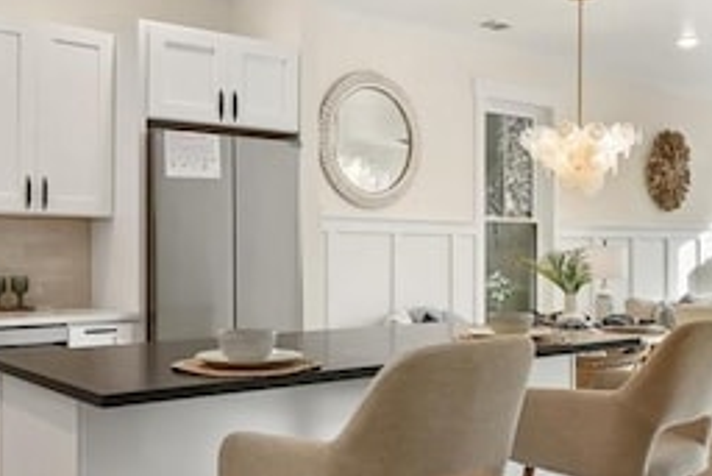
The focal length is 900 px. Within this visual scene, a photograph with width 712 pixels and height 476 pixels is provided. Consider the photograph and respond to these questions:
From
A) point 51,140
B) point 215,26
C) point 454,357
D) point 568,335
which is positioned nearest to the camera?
point 454,357

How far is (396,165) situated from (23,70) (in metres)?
2.58

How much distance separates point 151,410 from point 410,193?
396 cm

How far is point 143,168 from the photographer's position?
4.02m

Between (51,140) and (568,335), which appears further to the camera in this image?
(51,140)

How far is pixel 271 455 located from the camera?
1806mm

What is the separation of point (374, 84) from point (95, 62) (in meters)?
2.03

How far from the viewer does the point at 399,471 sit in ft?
5.47

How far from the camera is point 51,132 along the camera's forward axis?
4030 millimetres

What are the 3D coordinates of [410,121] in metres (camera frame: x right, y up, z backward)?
(0.35, 0.77, -5.90)

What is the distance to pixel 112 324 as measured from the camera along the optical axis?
390 cm

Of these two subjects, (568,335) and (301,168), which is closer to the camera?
(568,335)

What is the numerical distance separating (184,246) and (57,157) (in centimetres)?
71

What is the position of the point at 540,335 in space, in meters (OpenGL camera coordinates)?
(0.62, -0.33, -3.03)

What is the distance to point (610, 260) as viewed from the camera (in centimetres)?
614

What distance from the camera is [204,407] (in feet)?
7.21

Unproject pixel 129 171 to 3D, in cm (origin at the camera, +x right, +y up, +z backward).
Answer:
(-104, 31, -409)

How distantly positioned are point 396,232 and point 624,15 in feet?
6.48

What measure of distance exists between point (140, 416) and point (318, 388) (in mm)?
521

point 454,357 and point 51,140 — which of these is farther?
point 51,140

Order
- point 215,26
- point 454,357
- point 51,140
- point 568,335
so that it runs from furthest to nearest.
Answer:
point 215,26, point 51,140, point 568,335, point 454,357

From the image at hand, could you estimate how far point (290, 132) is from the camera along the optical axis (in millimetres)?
4492

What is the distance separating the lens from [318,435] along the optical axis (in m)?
2.41
